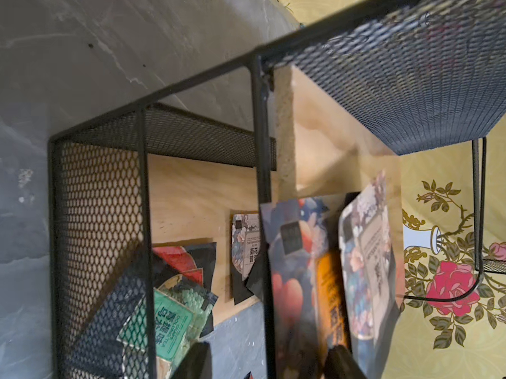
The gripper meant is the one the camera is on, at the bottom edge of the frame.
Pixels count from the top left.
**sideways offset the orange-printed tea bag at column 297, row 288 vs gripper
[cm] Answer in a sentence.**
The side-to-side move that centers the gripper on the orange-printed tea bag at column 297, row 288 is 1 cm to the right.

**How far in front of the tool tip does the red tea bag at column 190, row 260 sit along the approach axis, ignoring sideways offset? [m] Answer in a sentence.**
The fingertips would come level with the red tea bag at column 190, row 260 after a forward move of 0.13 m.

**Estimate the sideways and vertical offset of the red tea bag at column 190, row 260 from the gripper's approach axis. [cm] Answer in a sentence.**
To line the gripper up with the red tea bag at column 190, row 260 in its own frame, it should move 6 cm to the left and 7 cm down.

